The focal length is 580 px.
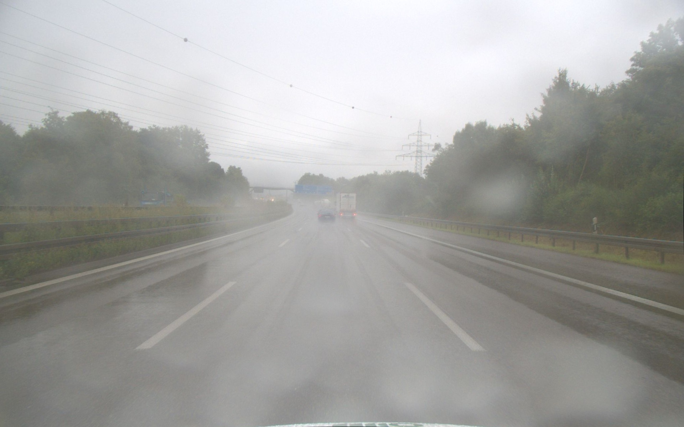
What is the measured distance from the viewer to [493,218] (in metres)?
48.7

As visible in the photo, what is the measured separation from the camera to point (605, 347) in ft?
21.3

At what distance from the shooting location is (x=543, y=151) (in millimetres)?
44209

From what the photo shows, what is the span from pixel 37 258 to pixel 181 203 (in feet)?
74.9

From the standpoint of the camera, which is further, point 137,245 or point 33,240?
point 137,245

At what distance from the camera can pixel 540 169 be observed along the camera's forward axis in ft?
130

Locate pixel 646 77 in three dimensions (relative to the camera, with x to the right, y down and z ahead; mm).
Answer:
(22558, -9527, 43459)

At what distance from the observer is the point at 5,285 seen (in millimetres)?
11384

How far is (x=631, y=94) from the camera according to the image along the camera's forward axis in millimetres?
44847

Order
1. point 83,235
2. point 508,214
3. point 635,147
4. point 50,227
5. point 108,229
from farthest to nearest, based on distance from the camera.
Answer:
point 508,214
point 635,147
point 108,229
point 83,235
point 50,227

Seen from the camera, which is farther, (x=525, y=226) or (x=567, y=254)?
(x=525, y=226)

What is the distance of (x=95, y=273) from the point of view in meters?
13.6

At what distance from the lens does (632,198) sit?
27.2m

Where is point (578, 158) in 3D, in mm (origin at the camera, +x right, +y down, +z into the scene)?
(15985, -3396, 39882)

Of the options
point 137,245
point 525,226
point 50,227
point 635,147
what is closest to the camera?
point 50,227

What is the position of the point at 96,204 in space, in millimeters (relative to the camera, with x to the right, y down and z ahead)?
(-10079, -223, 23102)

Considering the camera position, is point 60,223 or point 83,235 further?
point 83,235

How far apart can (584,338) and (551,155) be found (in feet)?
128

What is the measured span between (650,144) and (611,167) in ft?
10.9

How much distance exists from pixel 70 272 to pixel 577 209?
92.0ft

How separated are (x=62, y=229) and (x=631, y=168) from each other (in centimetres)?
2881

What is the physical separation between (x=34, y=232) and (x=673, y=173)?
2674 cm

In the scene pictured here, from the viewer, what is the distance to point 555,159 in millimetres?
43540
